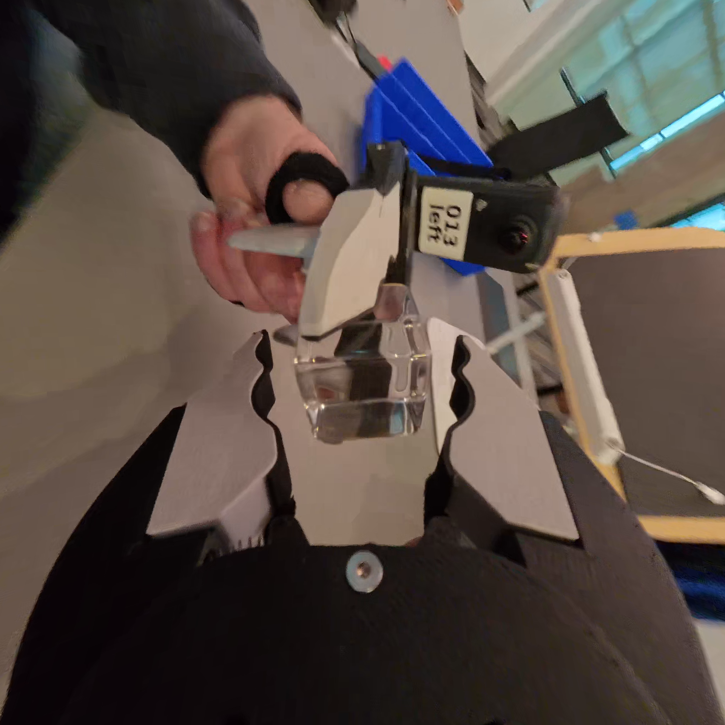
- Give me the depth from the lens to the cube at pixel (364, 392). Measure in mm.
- 89 millimeters
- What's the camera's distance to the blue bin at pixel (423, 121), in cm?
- 51.7 centimeters
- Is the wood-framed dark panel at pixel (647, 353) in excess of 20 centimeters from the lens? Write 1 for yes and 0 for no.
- 1
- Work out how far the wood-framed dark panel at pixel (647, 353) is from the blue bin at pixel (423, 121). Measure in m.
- 0.487 meters
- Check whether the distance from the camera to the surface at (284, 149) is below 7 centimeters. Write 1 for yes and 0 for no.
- 0
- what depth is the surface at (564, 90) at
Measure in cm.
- 401.8 centimeters
